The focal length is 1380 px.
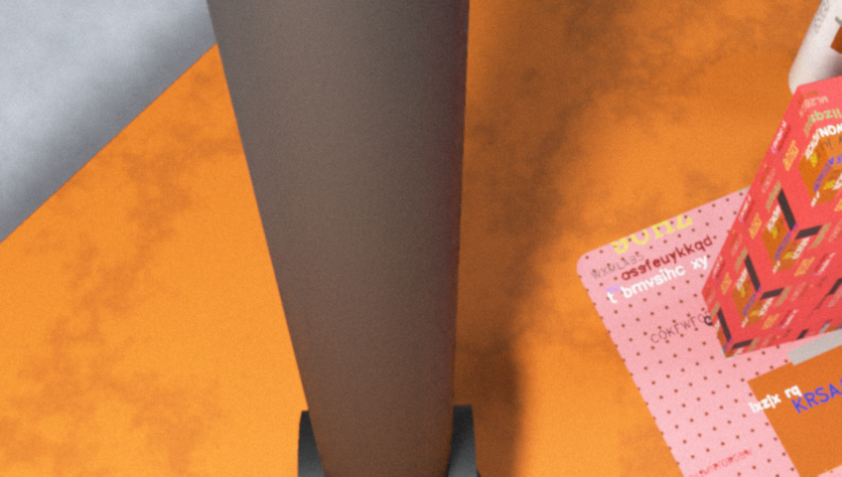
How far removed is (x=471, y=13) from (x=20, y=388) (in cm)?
44.5

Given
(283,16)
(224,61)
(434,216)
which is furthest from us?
(434,216)

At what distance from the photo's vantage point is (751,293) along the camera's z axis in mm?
885

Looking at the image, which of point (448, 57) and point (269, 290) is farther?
point (269, 290)

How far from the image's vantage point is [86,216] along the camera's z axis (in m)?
1.022

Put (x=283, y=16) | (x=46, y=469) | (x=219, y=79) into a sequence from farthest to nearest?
(x=219, y=79), (x=46, y=469), (x=283, y=16)

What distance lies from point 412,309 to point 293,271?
5.1 centimetres

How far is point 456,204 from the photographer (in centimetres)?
48.4

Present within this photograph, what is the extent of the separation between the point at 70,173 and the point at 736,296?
1040mm

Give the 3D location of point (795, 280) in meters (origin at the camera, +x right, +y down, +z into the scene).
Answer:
(0.232, 0.026, 0.856)

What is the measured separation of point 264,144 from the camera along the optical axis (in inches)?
16.08

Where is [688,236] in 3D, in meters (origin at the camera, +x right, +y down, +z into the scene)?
(0.196, -0.002, 1.012)

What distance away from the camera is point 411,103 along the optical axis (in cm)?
38.4

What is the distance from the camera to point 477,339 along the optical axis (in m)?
0.980

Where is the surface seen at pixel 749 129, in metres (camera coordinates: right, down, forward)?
(0.249, -0.082, 1.049)

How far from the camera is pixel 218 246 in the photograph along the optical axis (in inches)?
39.82

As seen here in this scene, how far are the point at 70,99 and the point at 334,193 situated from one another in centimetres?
142.1

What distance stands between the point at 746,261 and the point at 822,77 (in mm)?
207

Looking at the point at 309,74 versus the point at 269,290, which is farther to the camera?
the point at 269,290

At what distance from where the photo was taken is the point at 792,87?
105.8 centimetres

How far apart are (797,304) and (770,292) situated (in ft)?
0.155

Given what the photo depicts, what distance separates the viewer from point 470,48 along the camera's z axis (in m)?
1.080
